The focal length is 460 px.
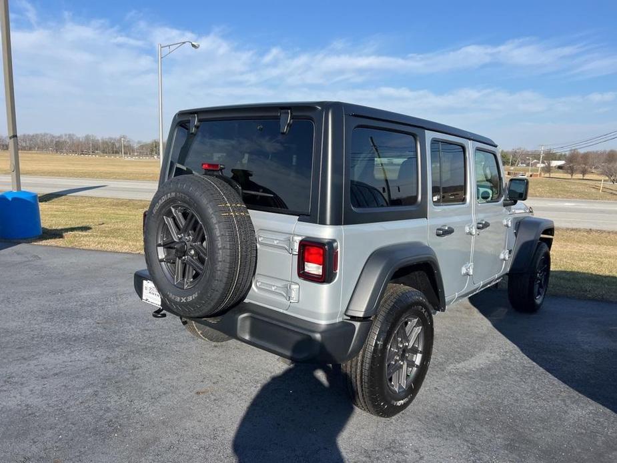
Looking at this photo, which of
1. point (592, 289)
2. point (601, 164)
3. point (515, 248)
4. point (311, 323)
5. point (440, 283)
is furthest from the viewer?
point (601, 164)

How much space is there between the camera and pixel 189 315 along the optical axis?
9.54ft

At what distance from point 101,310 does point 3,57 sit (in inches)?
304

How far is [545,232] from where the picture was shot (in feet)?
18.1

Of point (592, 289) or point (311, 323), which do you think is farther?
point (592, 289)

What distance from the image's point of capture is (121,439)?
2.71m

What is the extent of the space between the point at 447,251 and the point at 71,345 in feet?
10.9

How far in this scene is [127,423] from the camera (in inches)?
113

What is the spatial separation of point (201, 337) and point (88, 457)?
5.32ft

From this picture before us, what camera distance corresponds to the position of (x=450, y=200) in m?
3.70

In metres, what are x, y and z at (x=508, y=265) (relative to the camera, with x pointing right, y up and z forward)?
(2.18, -0.37, 5.00)

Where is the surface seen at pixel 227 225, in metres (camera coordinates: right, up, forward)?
(-0.46, 0.03, 2.61)

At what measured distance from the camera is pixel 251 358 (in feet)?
12.7

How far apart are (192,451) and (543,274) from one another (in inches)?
185

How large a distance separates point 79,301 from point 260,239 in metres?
3.41

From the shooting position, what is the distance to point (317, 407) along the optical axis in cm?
316

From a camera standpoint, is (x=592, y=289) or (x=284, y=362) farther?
(x=592, y=289)

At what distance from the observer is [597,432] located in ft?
9.76

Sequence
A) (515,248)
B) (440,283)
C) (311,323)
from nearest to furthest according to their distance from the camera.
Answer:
(311,323) → (440,283) → (515,248)

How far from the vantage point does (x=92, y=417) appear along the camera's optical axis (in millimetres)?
2924

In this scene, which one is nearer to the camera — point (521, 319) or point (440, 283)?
point (440, 283)

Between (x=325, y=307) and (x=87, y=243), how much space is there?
7236 millimetres

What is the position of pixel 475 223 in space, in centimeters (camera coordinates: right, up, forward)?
(146, 7, 400)
